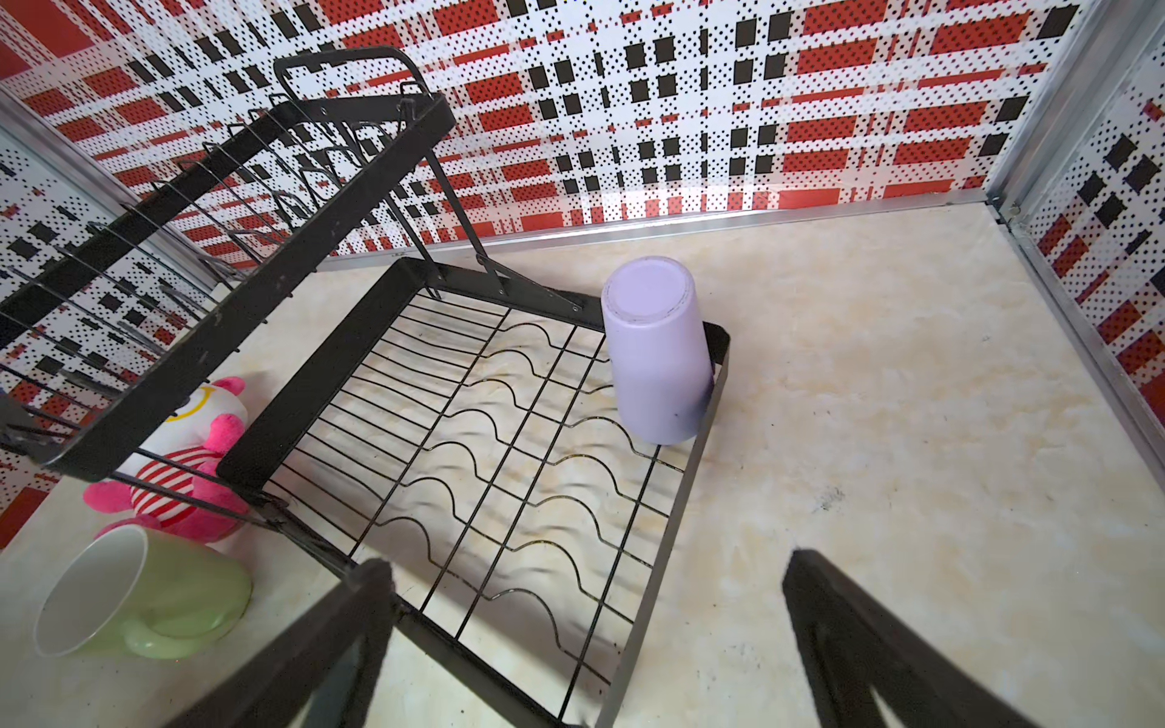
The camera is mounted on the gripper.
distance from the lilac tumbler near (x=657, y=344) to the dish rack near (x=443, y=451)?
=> 0.252 metres or so.
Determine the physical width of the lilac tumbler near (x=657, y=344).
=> Roughly 0.068 metres.
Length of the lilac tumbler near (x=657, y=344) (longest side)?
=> It's about 0.148 metres long.
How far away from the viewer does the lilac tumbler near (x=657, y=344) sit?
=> The camera is 0.266 metres from the lilac tumbler near (x=657, y=344).
